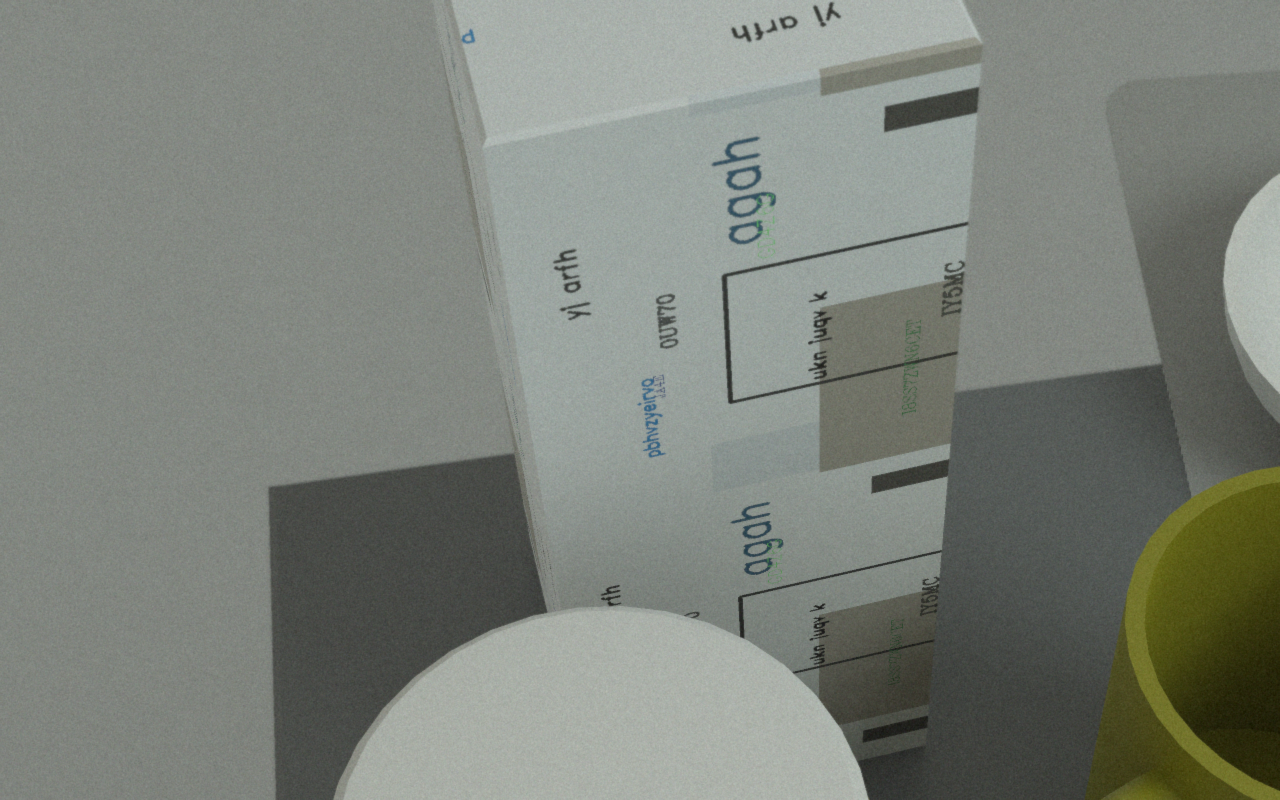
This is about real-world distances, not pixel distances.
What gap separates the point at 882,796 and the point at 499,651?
0.413 ft

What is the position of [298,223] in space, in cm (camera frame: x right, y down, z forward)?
(-28.2, -14.6, 180.8)

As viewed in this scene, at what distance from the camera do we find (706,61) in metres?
0.280

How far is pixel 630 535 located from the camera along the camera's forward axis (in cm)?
34.7

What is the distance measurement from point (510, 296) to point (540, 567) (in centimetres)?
13.9

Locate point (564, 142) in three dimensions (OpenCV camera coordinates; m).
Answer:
(-0.010, -0.033, 0.277)

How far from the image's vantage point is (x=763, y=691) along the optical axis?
0.314m

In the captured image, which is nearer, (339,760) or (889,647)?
(889,647)

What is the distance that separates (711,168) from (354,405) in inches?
55.84

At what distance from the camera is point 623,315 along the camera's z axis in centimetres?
30.5

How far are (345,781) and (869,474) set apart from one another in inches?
3.83

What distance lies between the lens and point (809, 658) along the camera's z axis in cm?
38.9

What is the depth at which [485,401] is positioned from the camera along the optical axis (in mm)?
1680

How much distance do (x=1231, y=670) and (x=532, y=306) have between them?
0.171m

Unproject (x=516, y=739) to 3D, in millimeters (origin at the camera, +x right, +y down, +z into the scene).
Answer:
(-18, 48, 311)

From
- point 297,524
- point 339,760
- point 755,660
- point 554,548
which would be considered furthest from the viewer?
point 297,524

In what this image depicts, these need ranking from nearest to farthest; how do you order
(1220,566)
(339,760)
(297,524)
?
1. (1220,566)
2. (339,760)
3. (297,524)

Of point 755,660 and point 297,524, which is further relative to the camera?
point 297,524

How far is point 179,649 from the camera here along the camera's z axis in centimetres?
155.9

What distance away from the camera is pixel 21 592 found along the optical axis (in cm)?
159.8

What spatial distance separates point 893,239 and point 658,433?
0.158ft

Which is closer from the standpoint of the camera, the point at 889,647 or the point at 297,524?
the point at 889,647

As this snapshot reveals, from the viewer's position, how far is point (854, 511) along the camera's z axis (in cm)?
35.6
